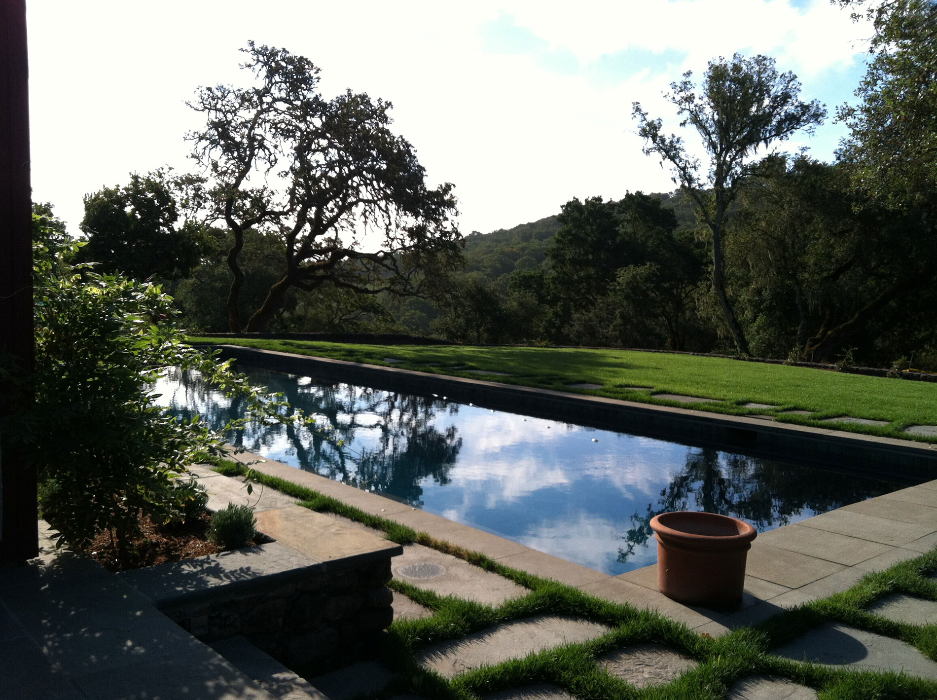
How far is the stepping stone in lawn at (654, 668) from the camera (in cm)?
272.9
